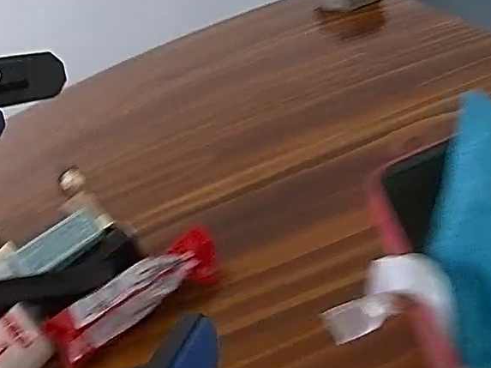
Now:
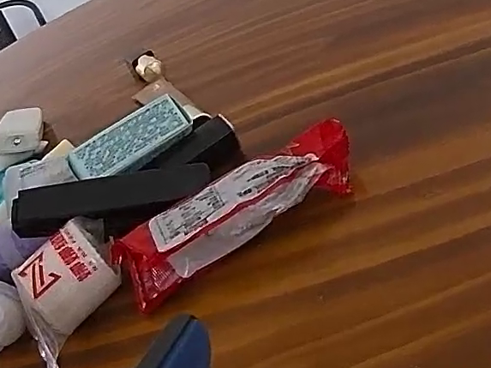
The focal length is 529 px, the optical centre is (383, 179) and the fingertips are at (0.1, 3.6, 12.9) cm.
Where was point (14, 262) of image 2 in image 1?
out of view
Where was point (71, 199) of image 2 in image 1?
[17, 288]
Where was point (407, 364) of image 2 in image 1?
out of view
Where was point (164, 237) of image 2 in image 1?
[82, 316]
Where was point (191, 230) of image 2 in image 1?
[101, 310]
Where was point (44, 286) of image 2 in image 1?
out of view
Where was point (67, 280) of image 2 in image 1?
[14, 348]
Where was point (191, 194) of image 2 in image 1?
[101, 284]
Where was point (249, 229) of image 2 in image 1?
[143, 309]
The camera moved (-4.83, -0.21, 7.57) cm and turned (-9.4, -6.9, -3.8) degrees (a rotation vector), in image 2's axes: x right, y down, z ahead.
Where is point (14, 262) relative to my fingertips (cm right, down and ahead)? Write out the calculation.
Same point in image 1: out of view, so can't triangulate
Depth ≈ 22.5 cm
Right of the camera ≈ -19.3 cm
Down from the camera ≈ 4.3 cm
From the fingertips = (right, down, depth) - fingertips = (-19.3, 4.3, 22.5) - (0.1, 3.6, 12.9) = (-19.4, 0.7, 9.6) cm
Between the fingers? no
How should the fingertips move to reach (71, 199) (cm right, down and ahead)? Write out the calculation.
Same point in image 1: (17, 288)
Lens distortion: too large to triangulate
Depth ≈ 20.9 cm
Right of the camera ≈ -14.1 cm
Down from the camera ≈ 0.9 cm
From the fingertips = (right, down, depth) - fingertips = (-14.1, 0.9, 20.9) - (0.1, 3.6, 12.9) = (-14.2, -2.7, 8.0) cm
Between the fingers? no
